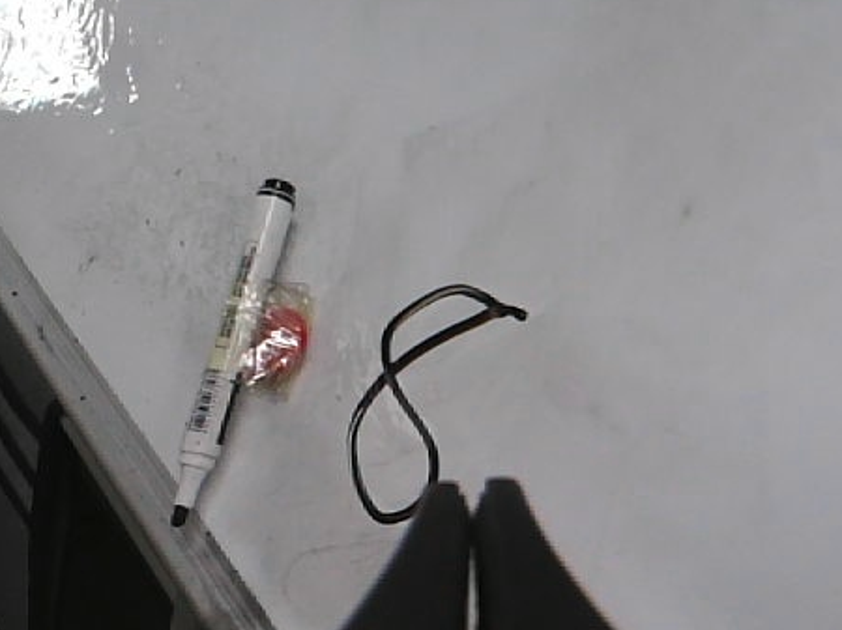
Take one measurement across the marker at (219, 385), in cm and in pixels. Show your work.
Physical size ≈ 14.5 cm
Opposite edges: (176, 526), (282, 181)
Size in pixels = √((282 - 176)² + (526 - 181)²) = 361 px
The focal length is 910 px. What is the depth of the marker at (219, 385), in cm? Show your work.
Depth = focal length × physical size / size in pixels = 910 × 14.5 / 361 = 36.6 cm
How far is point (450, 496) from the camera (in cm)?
11.0
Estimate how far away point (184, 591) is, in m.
0.331
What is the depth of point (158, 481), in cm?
35.9
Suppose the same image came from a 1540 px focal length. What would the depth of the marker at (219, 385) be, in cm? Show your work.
Depth = focal length × physical size / size in pixels = 1540 × 14.5 / 361 = 61.9 cm
